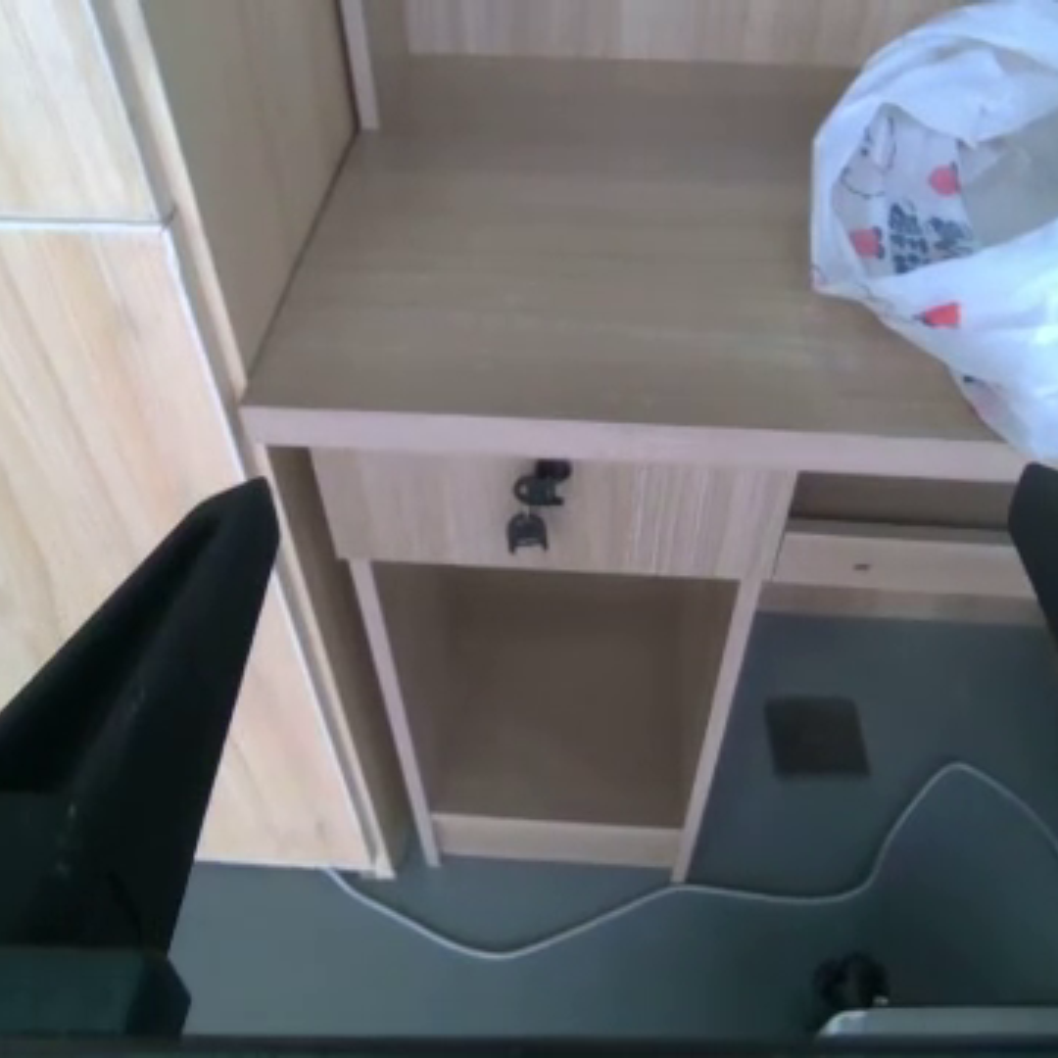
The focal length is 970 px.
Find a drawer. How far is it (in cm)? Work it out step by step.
Location: (650, 518)
Edge pixels: (328, 504), (780, 525)
Size in the image = √((780 - 328)² + (525 - 504)²) = 452 px
True size ≈ 26.7 cm
Distance = focal length × true size / size in the image = 970 × 26.7 / 452 = 57.3 cm
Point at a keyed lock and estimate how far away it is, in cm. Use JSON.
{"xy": [527, 533], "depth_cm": 55.6}
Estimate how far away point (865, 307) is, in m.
0.57
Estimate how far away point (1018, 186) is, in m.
0.64
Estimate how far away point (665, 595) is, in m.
1.06
